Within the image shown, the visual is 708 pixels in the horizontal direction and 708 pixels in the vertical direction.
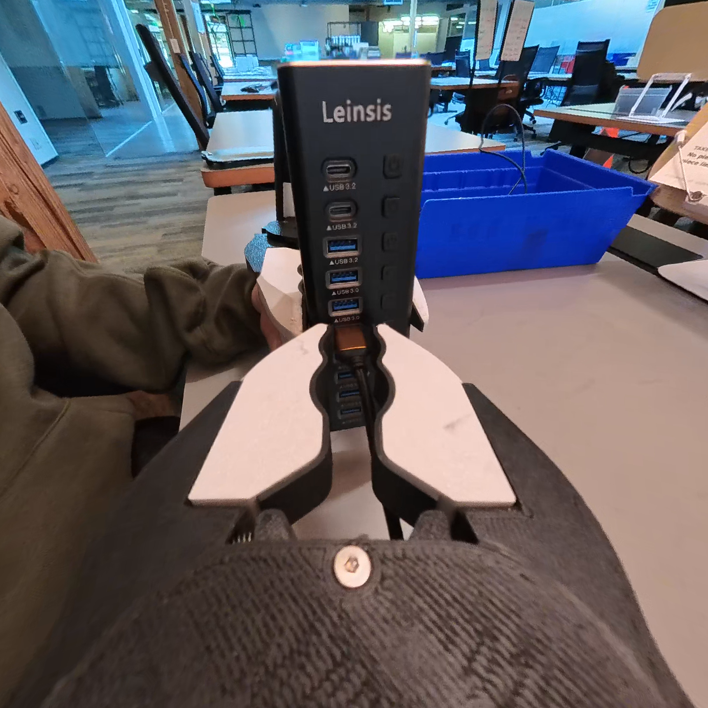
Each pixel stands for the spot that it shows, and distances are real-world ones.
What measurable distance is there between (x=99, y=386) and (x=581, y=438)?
416 millimetres

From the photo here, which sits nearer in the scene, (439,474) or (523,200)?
(439,474)

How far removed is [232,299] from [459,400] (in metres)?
0.242

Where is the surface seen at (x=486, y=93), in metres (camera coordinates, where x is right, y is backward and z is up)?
(1.214, -2.864, 2.409)

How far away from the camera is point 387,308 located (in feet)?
0.475

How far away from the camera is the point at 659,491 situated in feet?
0.693

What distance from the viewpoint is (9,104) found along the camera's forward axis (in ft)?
11.000

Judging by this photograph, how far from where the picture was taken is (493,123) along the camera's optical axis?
3.195m

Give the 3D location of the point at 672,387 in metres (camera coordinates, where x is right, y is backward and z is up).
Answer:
(0.276, -0.276, -0.029)

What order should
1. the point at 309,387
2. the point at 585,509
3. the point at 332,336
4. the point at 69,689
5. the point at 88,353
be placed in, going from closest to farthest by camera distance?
the point at 69,689, the point at 585,509, the point at 309,387, the point at 332,336, the point at 88,353

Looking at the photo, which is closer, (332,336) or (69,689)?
(69,689)

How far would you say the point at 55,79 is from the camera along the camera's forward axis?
3720 millimetres

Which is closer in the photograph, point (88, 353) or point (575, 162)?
point (88, 353)

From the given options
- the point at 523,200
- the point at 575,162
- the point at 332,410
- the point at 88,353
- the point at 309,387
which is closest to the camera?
the point at 309,387

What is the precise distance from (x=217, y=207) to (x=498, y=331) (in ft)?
1.899

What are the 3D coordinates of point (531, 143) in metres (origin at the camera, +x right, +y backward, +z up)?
(2.481, -4.367, 2.957)

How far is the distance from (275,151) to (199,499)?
0.743 ft

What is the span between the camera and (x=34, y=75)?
3.623 metres

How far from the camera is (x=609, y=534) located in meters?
0.192

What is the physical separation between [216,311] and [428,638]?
0.921 feet

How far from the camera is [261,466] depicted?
0.070 metres

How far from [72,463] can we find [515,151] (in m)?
0.664

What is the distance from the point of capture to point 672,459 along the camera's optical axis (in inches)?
8.97
